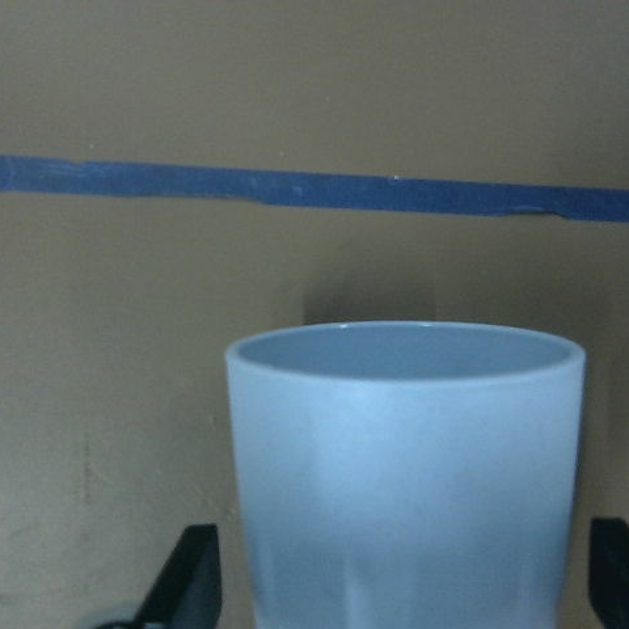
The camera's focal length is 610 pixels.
Straight-line range from the fingertips to the pale blue-white cup @ x=406, y=448: 66 mm.
